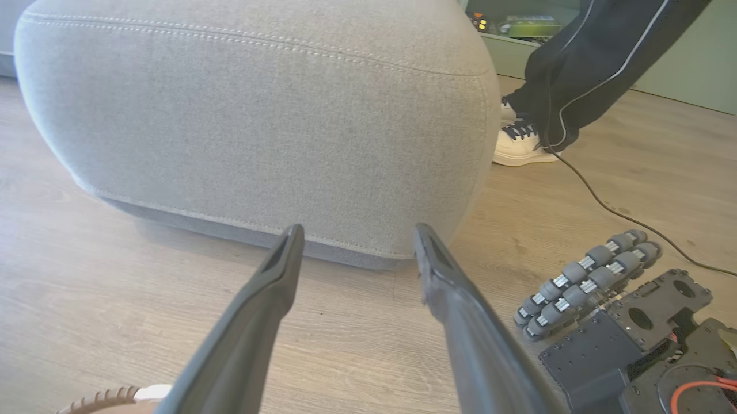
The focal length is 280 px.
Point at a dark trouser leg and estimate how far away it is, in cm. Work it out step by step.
Position in the image: (587, 63)
Opposite edges: (581, 27), (635, 80)
Apparent span = √((635 − 581)² + (80 − 27)²) = 76 px
True span ≈ 16.4 cm
Distance from the camera = focal length × true span ÷ apparent span = 280 × 16.4 ÷ 76 = 60.4 cm
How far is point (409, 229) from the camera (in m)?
0.326
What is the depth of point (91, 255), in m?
0.426
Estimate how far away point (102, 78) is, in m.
0.269
